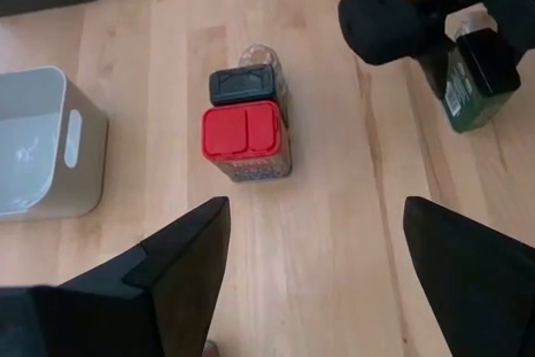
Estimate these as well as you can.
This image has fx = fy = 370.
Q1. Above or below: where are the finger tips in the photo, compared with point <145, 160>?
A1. below

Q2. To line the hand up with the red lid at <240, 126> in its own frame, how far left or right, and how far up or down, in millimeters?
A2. 44 millimeters to the left; 27 millimeters down

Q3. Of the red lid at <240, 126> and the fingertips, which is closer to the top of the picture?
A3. the red lid at <240, 126>

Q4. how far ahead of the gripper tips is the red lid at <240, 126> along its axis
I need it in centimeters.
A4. ~19.6 centimeters

